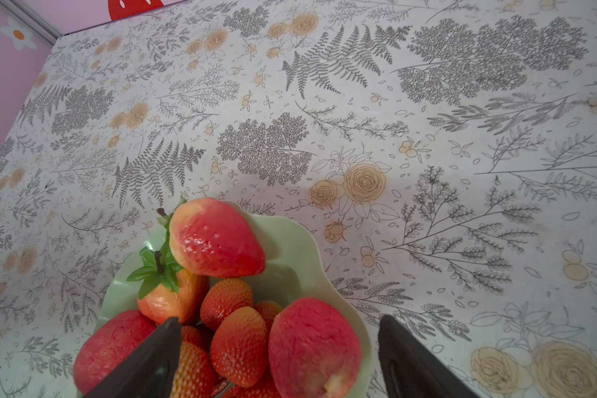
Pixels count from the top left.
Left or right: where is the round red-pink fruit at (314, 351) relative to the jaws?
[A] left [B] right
[B] right
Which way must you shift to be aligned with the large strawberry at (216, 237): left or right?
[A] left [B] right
[A] left
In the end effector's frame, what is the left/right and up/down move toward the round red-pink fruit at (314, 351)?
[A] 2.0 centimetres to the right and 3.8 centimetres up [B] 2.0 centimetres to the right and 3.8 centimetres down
[B] 2.0 centimetres to the right and 3.8 centimetres down
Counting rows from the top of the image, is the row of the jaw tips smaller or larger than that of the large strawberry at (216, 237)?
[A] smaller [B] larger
[B] larger
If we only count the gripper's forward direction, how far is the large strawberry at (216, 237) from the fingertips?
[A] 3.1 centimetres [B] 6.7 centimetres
[B] 6.7 centimetres
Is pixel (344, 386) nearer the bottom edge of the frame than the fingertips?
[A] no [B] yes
[B] yes
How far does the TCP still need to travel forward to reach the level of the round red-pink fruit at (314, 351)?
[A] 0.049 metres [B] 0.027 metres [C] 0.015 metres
[C] 0.015 metres
